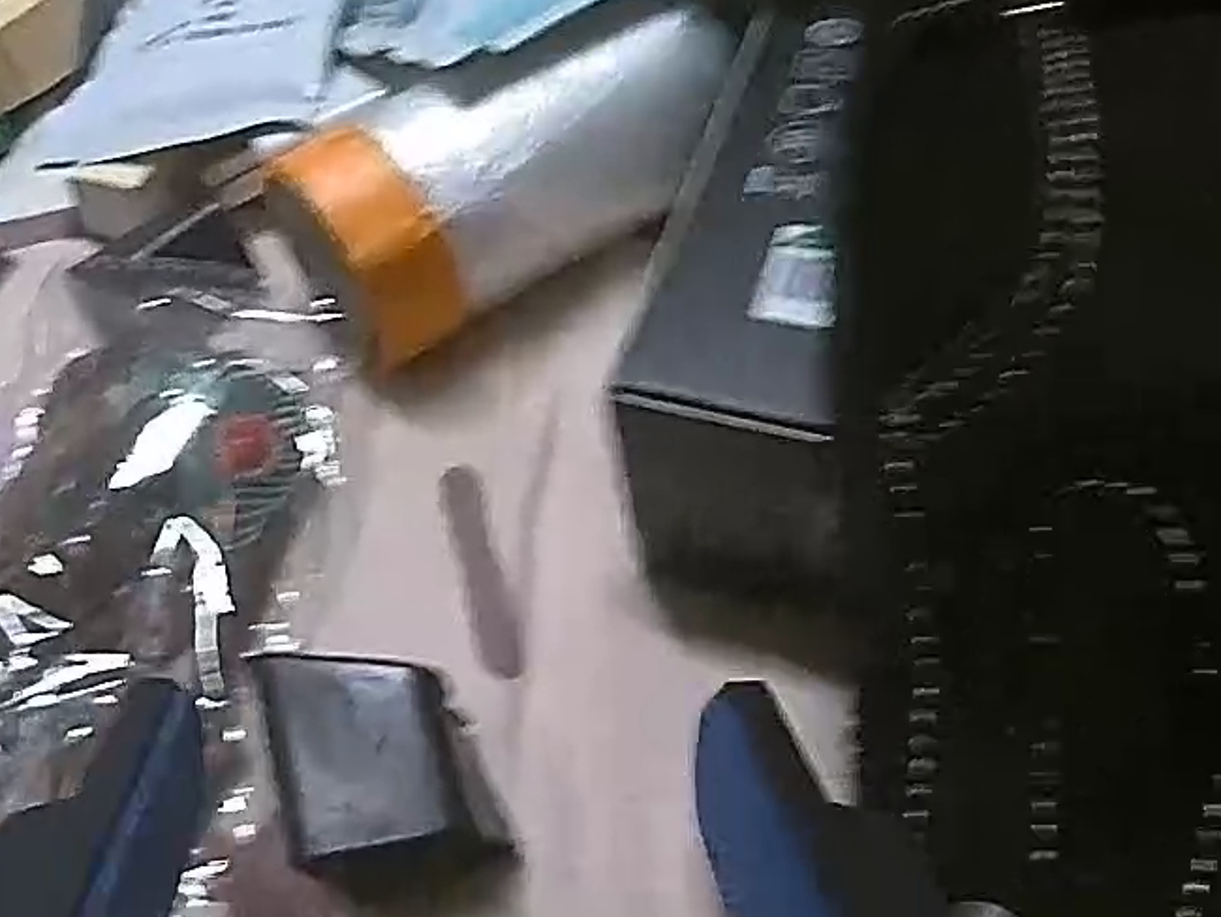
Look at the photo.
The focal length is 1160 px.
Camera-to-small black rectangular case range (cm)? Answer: approximately 13.1 centimetres
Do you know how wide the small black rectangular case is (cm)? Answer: approximately 2.4 centimetres
